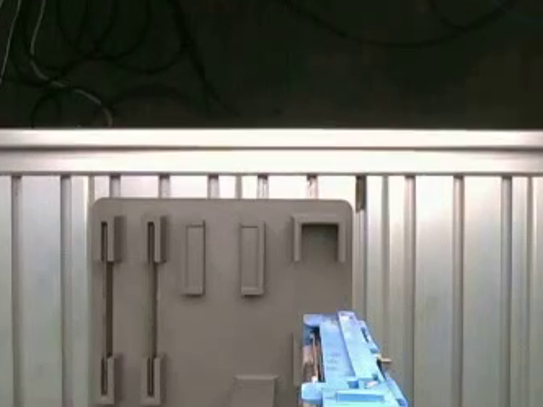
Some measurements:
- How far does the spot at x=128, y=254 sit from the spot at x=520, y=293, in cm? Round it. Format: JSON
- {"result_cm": 32}
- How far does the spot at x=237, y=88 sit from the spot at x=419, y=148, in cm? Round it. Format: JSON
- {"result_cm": 88}
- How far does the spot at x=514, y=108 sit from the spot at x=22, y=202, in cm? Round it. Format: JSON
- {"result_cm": 109}
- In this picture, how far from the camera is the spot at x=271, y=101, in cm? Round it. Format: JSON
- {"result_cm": 136}
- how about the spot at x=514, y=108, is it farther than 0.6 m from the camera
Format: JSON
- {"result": true}
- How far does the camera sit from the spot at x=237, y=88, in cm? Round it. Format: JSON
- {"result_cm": 136}
